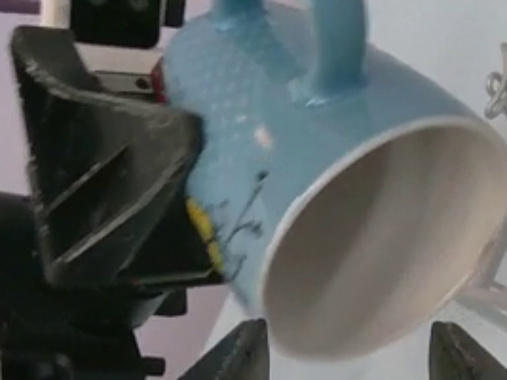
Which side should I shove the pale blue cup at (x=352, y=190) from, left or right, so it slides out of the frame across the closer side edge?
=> Left
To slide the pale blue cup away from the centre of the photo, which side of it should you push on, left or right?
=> Left
